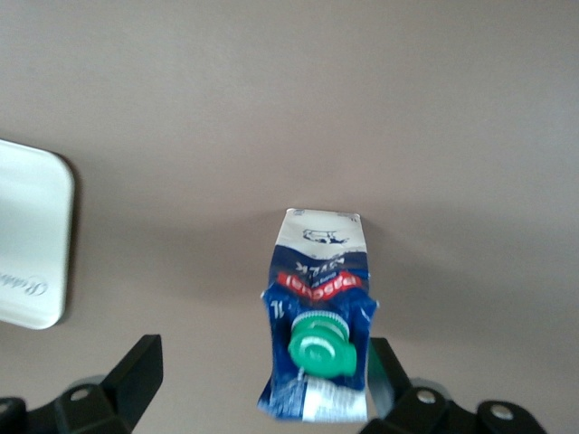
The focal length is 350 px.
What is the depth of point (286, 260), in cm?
22.0
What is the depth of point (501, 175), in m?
0.33
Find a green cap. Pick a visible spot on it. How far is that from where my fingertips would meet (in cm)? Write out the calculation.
Where the fingertips would meet: at (268, 345), depth: about 16.4 cm
Green cap: at (320, 348), depth: about 16.3 cm
Ahead = object depth - fingertip depth = 16.3 - 16.4 = -0.1 cm
Right of the fingertips: about 2.4 cm
Down from the fingertips: about 0.1 cm
Distance = sqrt(ahead^2 + right^2 + down^2) = sqrt((-0.1)^2 + 2.4^2 + 0.1^2) = 2.4 cm
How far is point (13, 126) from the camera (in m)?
0.38
